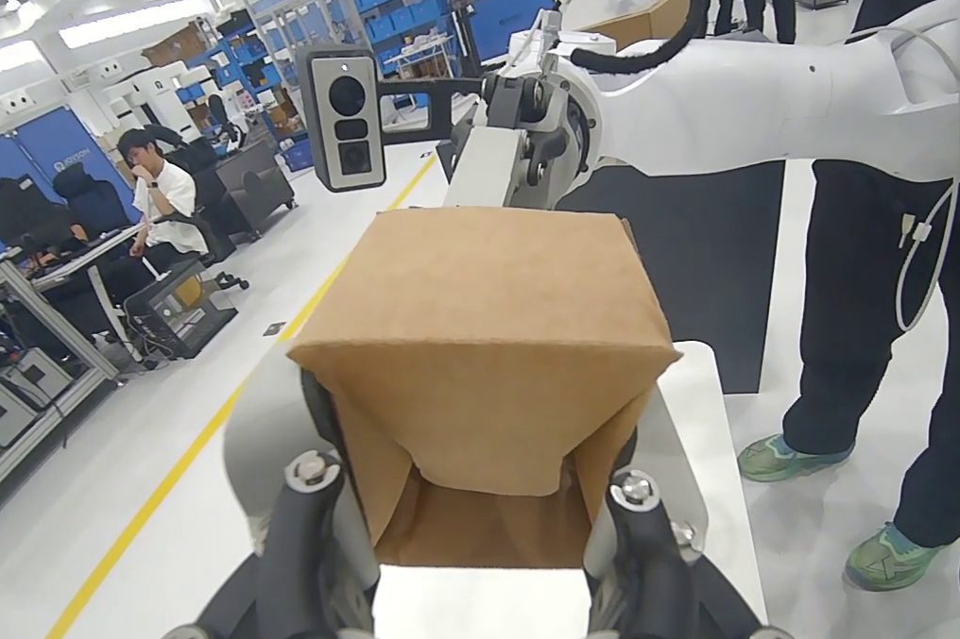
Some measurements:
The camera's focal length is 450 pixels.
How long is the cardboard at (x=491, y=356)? about 10.7 cm
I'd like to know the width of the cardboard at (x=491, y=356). about 7.3 cm
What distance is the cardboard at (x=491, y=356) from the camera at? about 9.4 cm
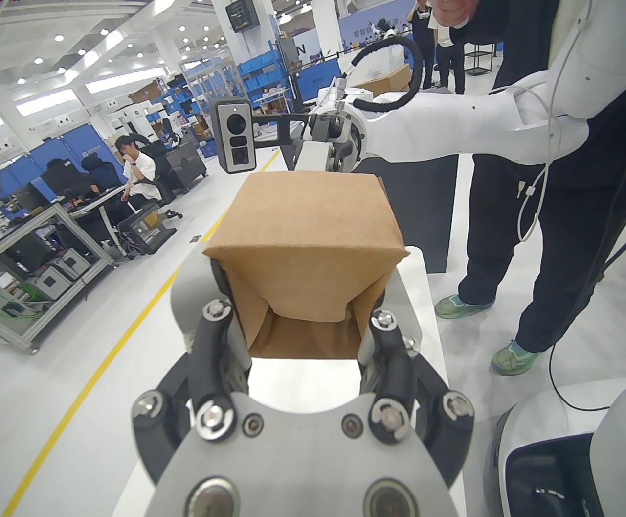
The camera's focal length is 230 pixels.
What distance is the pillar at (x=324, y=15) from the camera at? about 522.0 cm
